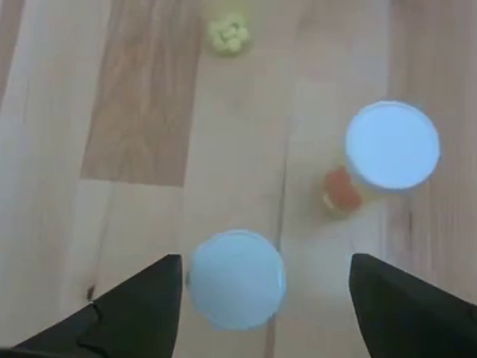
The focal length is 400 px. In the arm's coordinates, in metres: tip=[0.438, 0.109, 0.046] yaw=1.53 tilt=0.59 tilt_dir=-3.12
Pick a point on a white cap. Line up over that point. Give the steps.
White cap: pixel (237, 270)
Going straight down, the gripper lands at: (269, 268)
Error right in the picture ~ -0.009 m
Error up in the picture ~ 0.000 m
Picture right, in the arm's axes = (cos(yaw), sin(yaw)) = (cos(1.53), sin(1.53)) = (0.041, 0.999)
Picture up, in the arm's axes = (-sin(yaw), cos(yaw)) = (-0.999, 0.041)
Move = error right * picture right + error up * picture up = -0.009 * (0.041, 0.999) + 0.000 * (-0.999, 0.041) = (0.000, -0.009) m
Target = tip + move = (0.438, 0.109) + (0.000, -0.009) = (0.438, 0.100) m
Distance to move = sqrt(0.000**2 + (-0.009)**2) = 0.009 m
Lined up before moving (within 0.02 m)? 0.009 < 0.02, so yes
